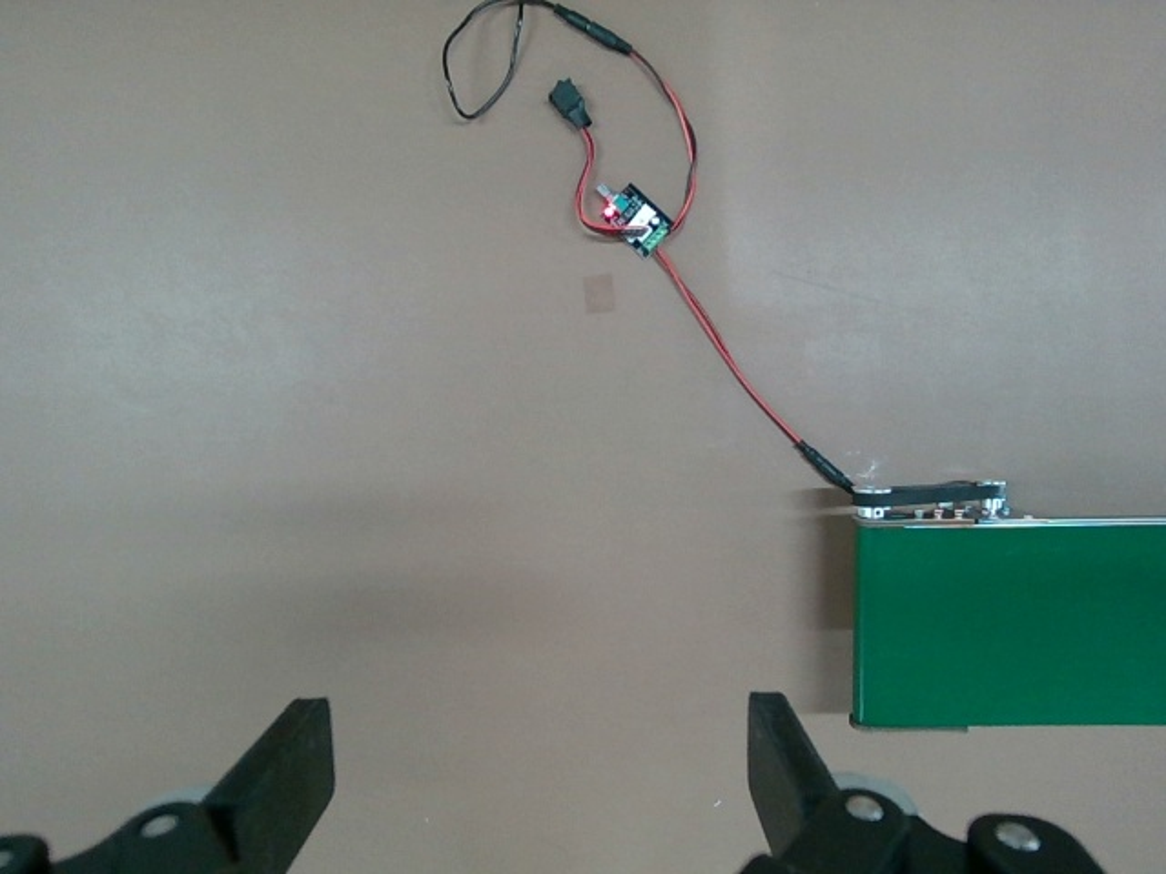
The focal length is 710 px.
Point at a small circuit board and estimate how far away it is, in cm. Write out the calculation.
Location: (629, 210)
Opposite edges: (603, 186), (660, 243)
Apparent span = sqrt((660 - 603)^2 + (243 - 186)^2) = 81 px
Real span: about 6.4 cm
Depth = focal length * real span / apparent span = 710 * 6.4 / 81 = 56.1 cm
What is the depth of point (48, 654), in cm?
60.5
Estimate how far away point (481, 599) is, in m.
0.587
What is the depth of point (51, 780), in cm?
61.4
